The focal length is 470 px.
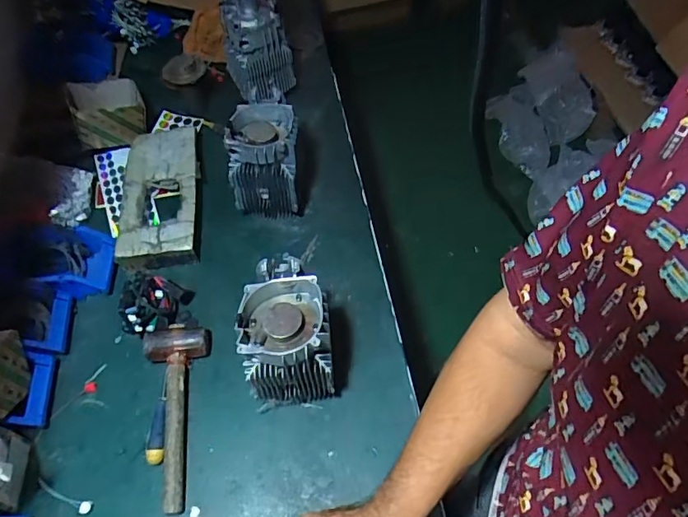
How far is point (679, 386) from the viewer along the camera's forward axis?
202mm

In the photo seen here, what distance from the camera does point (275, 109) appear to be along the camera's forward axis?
843 mm

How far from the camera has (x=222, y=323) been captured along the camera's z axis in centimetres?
84.1

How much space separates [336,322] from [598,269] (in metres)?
0.581

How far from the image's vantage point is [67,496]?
0.679m

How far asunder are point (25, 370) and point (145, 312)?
18.8 centimetres

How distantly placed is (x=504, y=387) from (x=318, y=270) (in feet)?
1.681

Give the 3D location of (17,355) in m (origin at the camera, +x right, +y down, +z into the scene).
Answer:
(-0.495, 0.147, 0.710)

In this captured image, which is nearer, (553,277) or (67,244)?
(553,277)

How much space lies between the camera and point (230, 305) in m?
0.867

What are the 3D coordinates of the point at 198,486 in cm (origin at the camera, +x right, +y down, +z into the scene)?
(-21.6, 34.0, 69.6)

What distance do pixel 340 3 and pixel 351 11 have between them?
0.152 metres

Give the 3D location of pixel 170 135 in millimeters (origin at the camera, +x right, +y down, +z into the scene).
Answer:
(-386, -274, 1043)

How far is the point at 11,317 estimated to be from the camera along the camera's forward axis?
2.594 feet

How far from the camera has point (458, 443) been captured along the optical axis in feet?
1.419

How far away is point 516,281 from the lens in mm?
388

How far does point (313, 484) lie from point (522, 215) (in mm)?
1837

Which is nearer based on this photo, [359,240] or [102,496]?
[102,496]

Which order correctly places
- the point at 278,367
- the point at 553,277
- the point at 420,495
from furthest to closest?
the point at 278,367
the point at 420,495
the point at 553,277

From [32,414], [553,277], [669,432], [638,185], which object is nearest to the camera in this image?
[669,432]

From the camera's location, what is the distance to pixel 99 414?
75.0 cm

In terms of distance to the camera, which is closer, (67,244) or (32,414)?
(32,414)

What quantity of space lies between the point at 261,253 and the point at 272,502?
17.29 inches
